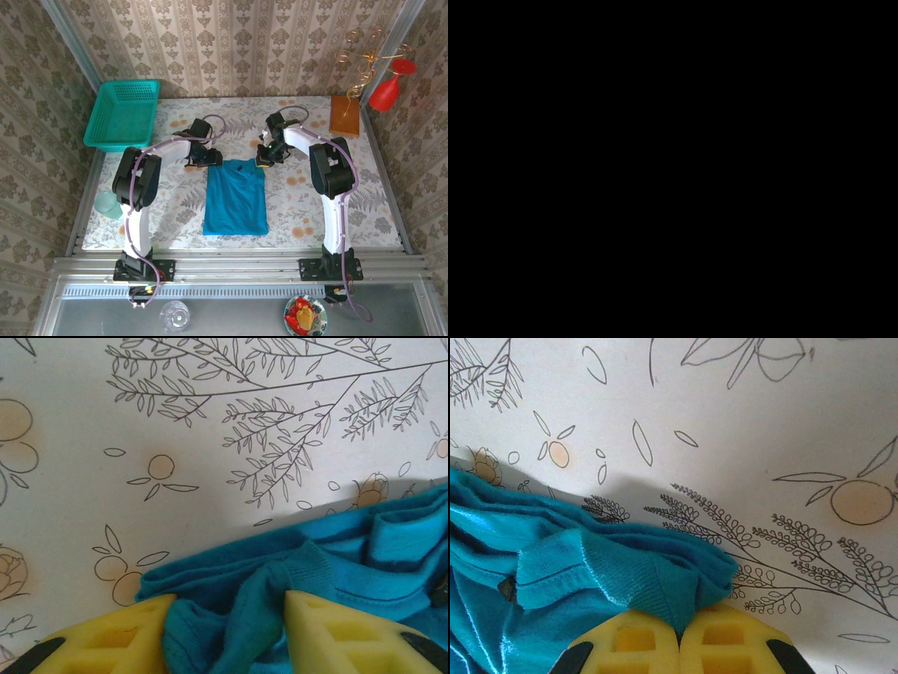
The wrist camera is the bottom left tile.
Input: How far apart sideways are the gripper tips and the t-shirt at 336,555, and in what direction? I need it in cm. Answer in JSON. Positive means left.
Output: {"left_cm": -4.2}
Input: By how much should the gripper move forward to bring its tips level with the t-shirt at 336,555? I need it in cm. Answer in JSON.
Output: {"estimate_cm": 1.9}
